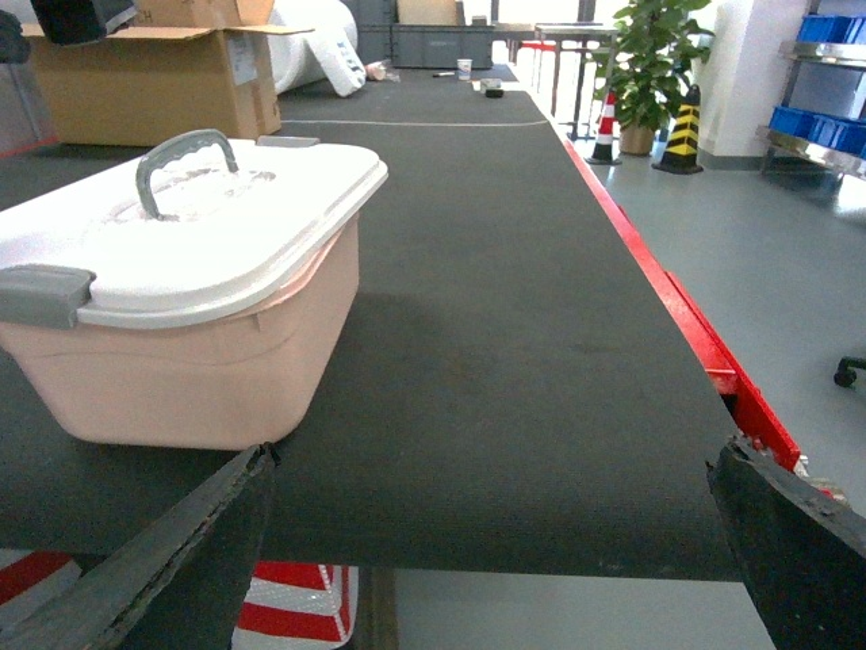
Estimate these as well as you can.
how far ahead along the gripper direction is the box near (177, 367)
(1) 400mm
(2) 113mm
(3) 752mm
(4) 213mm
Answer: (4) 213mm
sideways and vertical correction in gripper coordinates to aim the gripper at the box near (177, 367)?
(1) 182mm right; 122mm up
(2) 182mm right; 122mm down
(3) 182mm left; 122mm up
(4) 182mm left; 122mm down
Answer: (4) 182mm left; 122mm down
